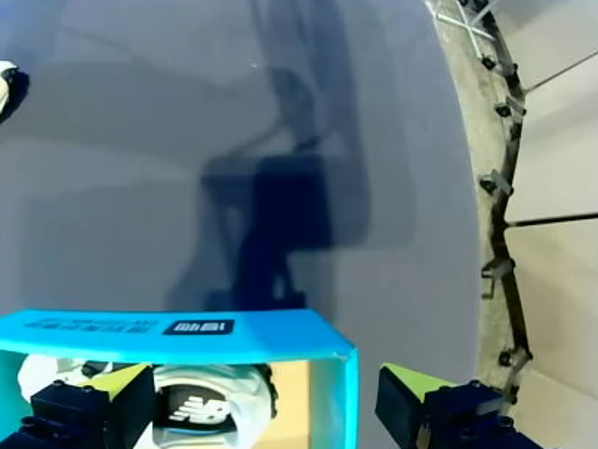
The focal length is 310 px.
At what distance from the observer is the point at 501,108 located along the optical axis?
51.63 inches

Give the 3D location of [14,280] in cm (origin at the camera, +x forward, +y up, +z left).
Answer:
(27.2, -6.4, 36.3)

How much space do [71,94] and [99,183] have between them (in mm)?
146

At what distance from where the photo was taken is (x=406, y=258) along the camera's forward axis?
350 mm

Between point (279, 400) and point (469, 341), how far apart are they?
262mm

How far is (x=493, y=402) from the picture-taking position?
0.064 m

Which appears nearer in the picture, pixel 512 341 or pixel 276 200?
pixel 276 200

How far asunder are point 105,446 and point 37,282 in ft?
1.145

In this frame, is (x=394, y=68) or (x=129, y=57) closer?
(x=129, y=57)

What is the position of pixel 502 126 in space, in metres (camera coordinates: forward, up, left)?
(1.340, 0.530, -1.078)

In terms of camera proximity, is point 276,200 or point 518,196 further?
point 518,196

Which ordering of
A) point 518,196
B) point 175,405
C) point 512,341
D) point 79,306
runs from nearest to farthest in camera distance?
point 175,405 → point 79,306 → point 518,196 → point 512,341

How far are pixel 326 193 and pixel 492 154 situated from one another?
1.368 m

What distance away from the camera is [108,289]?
29.5cm

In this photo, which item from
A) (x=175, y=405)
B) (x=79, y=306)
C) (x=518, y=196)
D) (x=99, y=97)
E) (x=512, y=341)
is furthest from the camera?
(x=512, y=341)

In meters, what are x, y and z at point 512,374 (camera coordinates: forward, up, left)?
(1.198, -0.725, -1.129)

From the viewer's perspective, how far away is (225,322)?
259 millimetres

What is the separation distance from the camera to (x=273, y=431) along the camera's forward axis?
0.991 ft

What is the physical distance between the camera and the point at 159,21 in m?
0.334

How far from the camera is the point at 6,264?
272 mm

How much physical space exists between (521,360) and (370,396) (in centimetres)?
143.7

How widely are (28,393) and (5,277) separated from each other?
16.4cm

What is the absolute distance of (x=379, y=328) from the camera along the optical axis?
0.337 metres
